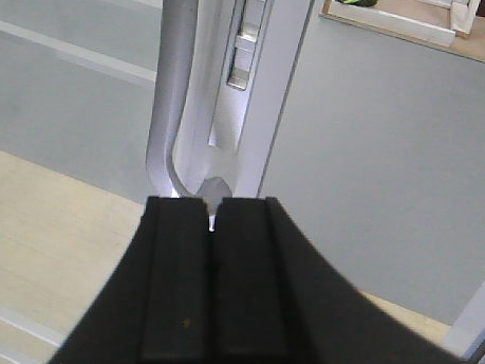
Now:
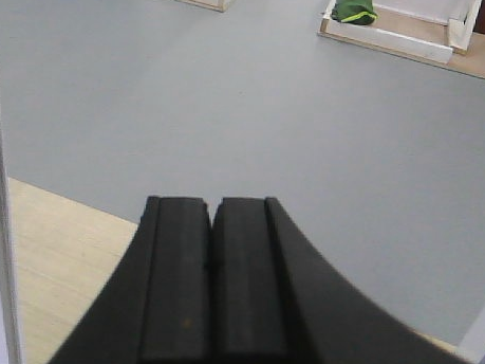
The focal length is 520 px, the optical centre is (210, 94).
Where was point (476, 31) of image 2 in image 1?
[478, 14]
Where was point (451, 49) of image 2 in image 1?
[454, 32]
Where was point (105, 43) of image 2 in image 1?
[105, 21]
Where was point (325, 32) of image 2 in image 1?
[327, 13]
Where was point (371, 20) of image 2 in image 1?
[374, 2]
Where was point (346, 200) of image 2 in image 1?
[344, 181]
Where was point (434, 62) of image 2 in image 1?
[436, 46]
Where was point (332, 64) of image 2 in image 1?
[333, 45]
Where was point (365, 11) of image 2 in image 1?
out of view
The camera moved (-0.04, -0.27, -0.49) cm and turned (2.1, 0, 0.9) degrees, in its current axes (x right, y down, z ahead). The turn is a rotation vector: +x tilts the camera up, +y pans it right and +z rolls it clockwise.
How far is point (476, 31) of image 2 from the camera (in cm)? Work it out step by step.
Match in image 1: (478, 14)
Lens distortion: small
Without the rotation = (478, 14) rotated by (-2.1, 0, -0.9) degrees = (476, 29)
Parallax in y = 29 - 31 = -2 px, too small to triangulate
Estimated depth ≈ 283.2 cm
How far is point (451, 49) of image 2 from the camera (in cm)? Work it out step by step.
Match in image 1: (454, 32)
Lens distortion: small
Without the rotation = (454, 32) rotated by (-2.1, 0, -0.9) degrees = (452, 47)
Parallax in y = 47 - 49 = -2 px, too small to triangulate
Estimated depth ≈ 246.5 cm
